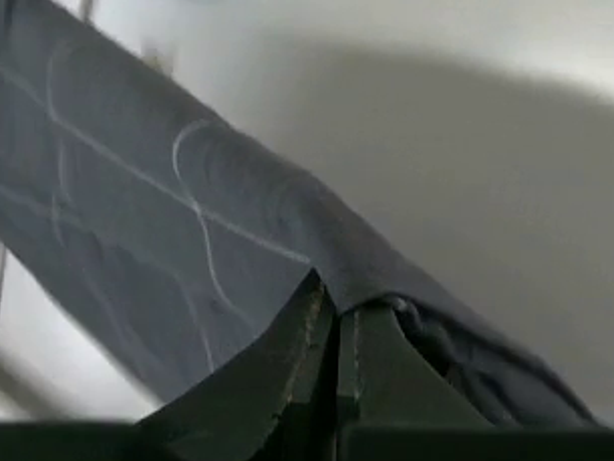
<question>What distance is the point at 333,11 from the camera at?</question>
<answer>Maybe 0.562 m.</answer>
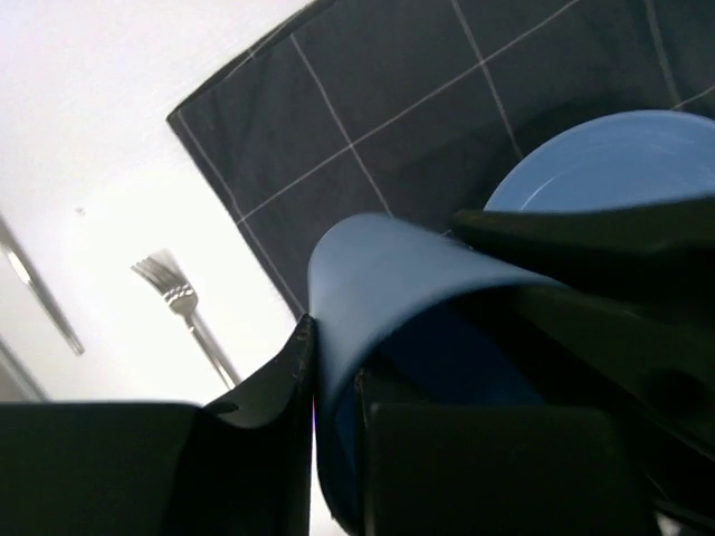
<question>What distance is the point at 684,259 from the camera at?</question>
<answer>Maybe 0.078 m.</answer>
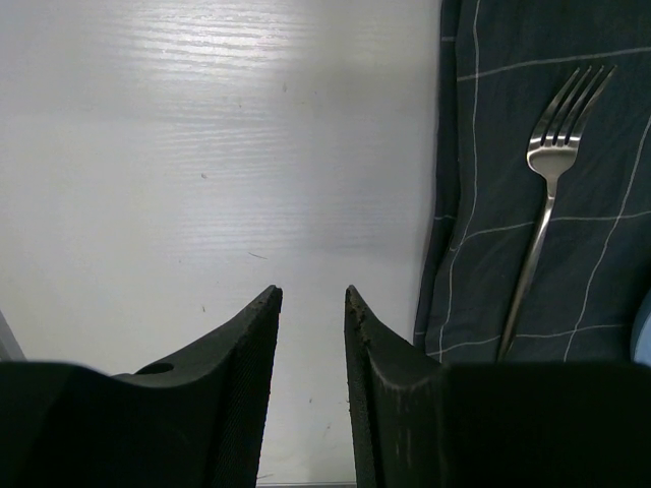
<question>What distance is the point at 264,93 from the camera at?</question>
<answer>Maybe 0.197 m.</answer>
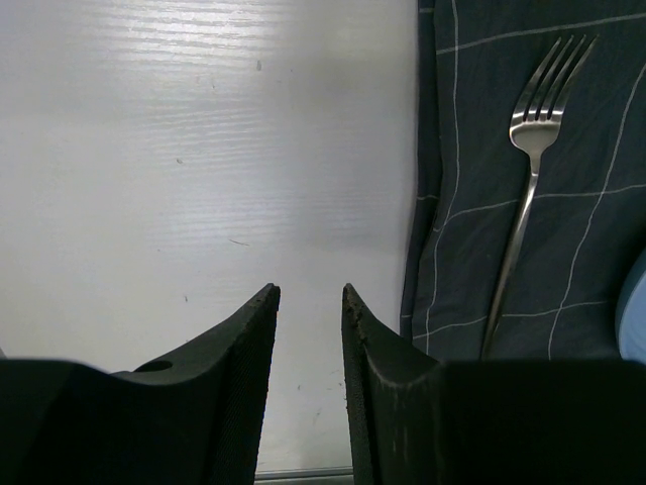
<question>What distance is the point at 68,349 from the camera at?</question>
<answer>Maybe 0.274 m.</answer>
